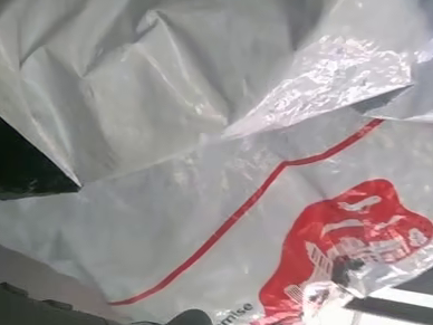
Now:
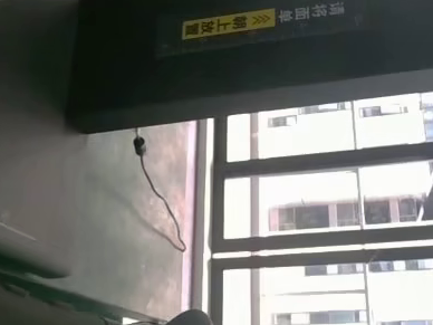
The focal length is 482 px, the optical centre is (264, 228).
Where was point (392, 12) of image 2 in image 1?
out of view
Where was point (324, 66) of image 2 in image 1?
out of view
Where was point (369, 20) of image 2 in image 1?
out of view
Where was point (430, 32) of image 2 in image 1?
out of view
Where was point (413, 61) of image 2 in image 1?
out of view
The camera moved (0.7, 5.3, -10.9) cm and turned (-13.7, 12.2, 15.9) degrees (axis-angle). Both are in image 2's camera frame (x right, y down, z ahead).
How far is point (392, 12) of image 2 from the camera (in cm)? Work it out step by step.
Match in image 1: out of view, so can't triangulate
Estimated depth ≈ 38.8 cm
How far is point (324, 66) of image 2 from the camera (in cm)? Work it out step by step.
Match in image 1: out of view, so can't triangulate
Estimated depth ≈ 39.4 cm
